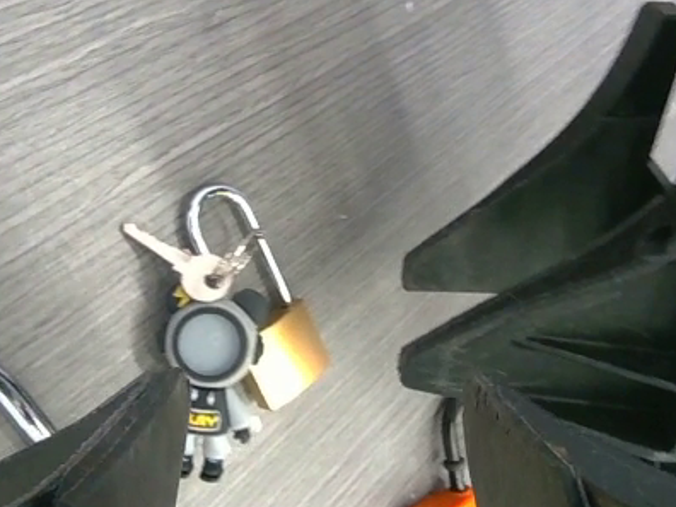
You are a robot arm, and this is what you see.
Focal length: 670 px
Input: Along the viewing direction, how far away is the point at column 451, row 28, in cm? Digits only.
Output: 29.2
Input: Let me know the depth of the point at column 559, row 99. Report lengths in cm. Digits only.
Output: 35.7
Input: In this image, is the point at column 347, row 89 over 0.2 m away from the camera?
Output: yes
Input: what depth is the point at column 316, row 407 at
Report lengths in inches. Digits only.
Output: 9.6
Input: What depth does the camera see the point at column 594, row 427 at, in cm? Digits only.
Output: 18.7
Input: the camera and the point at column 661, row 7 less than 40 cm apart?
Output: yes
